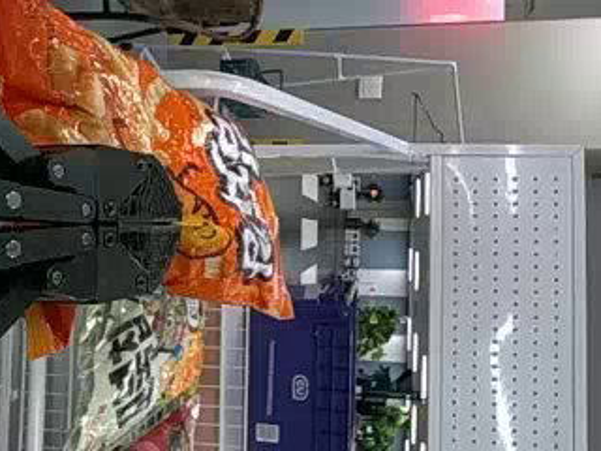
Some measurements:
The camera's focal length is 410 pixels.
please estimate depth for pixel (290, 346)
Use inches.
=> 47.0 inches
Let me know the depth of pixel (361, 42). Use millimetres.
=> 2194 millimetres
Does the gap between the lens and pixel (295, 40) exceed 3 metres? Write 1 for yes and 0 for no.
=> 0
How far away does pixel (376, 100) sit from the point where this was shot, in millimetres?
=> 2152 millimetres
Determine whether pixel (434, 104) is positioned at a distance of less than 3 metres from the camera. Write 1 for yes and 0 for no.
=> 1
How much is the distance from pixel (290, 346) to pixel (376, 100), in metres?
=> 1.467 metres
